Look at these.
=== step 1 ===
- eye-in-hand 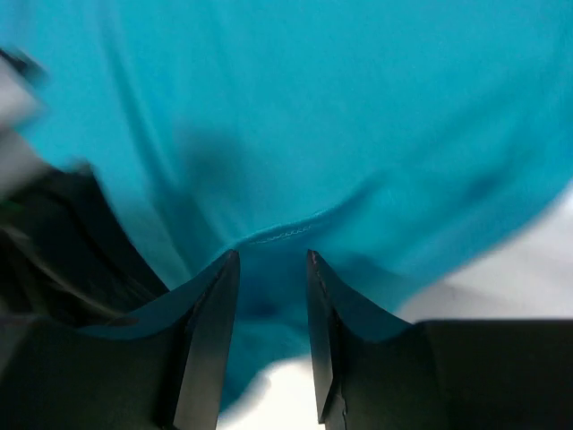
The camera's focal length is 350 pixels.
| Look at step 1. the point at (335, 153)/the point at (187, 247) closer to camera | the point at (335, 153) |
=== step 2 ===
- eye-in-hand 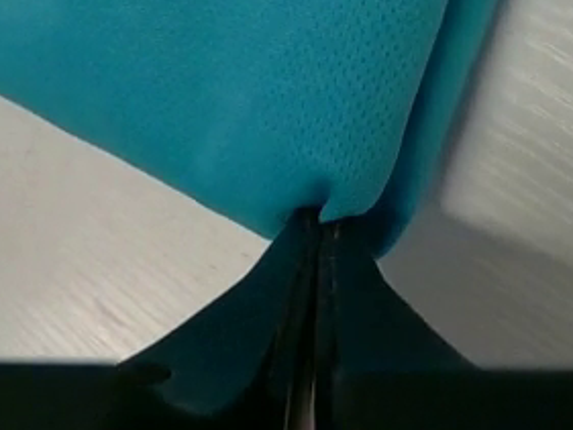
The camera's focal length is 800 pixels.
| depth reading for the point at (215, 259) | 8 inches |
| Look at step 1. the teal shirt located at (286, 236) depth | 8 inches |
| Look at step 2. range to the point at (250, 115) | 6 inches |
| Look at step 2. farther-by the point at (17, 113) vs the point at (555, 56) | 4 inches |
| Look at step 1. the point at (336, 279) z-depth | 4 inches |
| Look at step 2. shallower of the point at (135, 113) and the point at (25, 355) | the point at (135, 113) |
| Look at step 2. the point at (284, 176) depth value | 6 inches |
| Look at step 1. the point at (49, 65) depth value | 12 inches |
